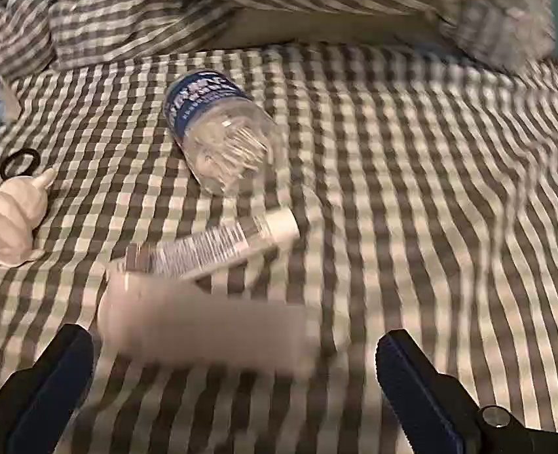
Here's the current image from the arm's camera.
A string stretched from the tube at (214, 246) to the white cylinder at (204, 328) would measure 6.4 centimetres.
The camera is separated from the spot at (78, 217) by 25.4 centimetres.
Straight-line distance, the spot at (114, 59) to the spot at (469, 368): 40.6 centimetres.
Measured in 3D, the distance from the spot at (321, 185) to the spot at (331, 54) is 14.7 centimetres.
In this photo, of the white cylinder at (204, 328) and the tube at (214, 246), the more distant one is the tube.
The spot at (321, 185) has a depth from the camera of 27.2 centimetres.
